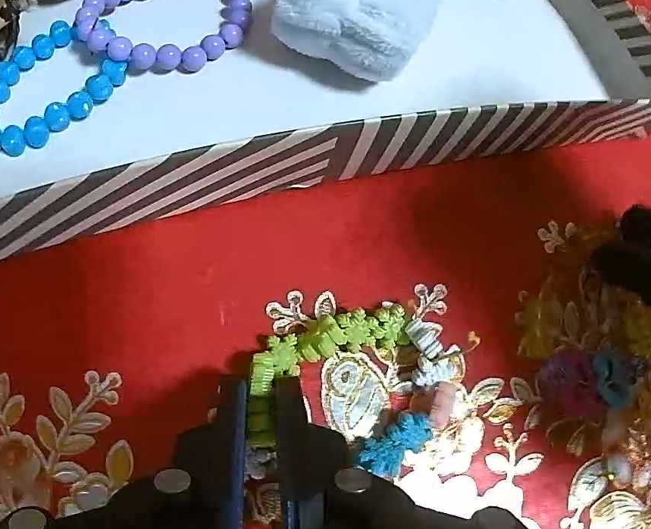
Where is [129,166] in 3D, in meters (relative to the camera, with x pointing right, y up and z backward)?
(-0.046, 0.024, -0.103)

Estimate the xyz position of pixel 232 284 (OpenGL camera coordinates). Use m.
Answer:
(-0.027, -0.006, -0.136)

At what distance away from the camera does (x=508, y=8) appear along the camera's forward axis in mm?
203

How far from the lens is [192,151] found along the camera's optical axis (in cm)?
10.6

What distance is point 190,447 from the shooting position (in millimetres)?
88

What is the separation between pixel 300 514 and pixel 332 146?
0.299 feet

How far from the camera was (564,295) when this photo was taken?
15.5 centimetres

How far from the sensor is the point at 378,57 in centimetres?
14.3

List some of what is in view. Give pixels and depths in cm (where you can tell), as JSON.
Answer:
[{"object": "striped tray", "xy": [142, 184], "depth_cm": 11.2}, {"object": "white fluffy band", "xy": [354, 6]}, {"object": "colourful flower bracelet", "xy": [339, 339]}]

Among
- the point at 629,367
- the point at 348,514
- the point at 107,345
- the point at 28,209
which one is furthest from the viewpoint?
the point at 629,367

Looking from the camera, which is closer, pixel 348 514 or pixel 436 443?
pixel 348 514

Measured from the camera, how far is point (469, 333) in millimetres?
144

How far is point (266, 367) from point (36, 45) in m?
0.151

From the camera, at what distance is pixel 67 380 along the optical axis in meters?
0.118

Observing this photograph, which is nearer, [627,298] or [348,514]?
[348,514]

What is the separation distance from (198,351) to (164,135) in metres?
0.074

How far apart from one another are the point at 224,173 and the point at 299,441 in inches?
2.78

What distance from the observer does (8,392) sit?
113 mm
